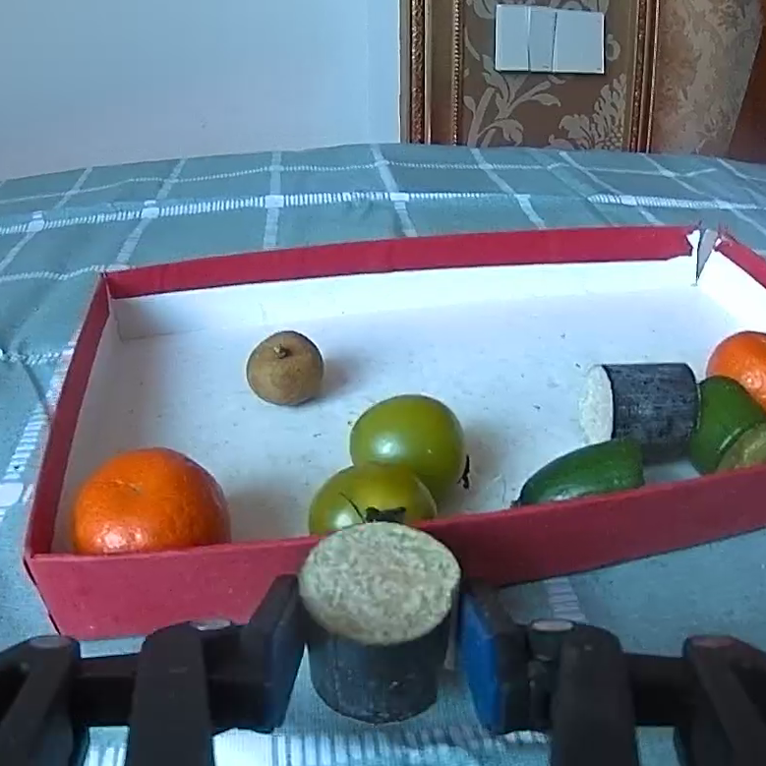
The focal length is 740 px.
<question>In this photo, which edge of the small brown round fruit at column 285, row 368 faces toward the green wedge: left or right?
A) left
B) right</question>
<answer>B</answer>
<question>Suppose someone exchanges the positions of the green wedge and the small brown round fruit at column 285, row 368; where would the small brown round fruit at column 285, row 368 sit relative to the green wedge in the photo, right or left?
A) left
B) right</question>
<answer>B</answer>
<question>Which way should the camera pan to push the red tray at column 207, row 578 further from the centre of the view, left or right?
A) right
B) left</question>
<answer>A</answer>
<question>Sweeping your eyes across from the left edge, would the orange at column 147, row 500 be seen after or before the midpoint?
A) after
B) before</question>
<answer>B</answer>
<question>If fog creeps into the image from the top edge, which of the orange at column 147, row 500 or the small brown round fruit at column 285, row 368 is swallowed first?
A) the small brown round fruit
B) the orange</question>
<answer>A</answer>
